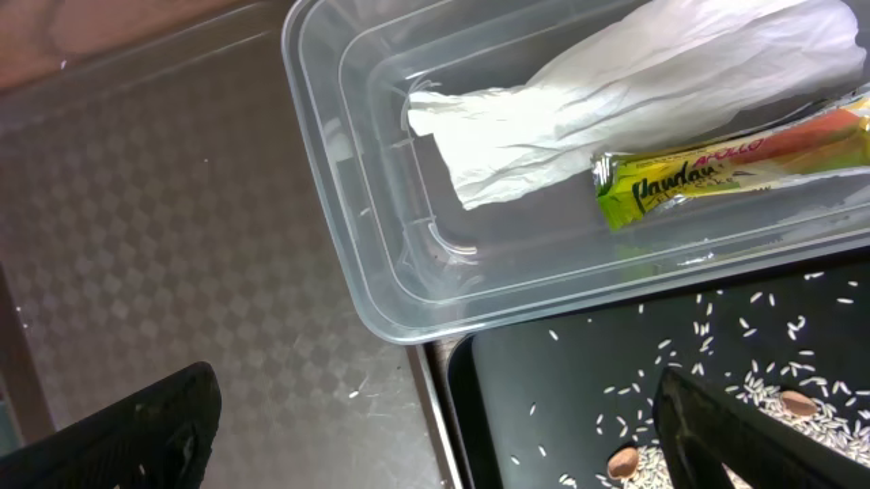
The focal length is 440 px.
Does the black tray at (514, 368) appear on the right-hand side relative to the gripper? Yep
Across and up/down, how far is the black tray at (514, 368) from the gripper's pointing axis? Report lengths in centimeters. Right: 4.9 centimeters, then down: 10.6 centimeters
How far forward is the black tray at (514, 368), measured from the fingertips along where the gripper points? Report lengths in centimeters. 13.6 centimeters
